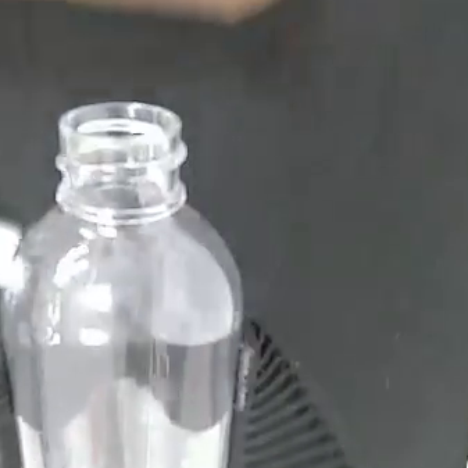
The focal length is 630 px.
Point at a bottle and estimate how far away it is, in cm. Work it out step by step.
Location: (122, 311)
Opposite edges: (7, 351), (238, 351)
Size in pixels = 238 - 7 = 231 px
True size ≈ 4.3 cm
Depth = focal length × true size / size in pixels = 630 × 4.3 / 231 = 11.7 cm
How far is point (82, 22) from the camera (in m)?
0.222
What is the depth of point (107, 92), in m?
0.229
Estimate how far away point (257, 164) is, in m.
0.246
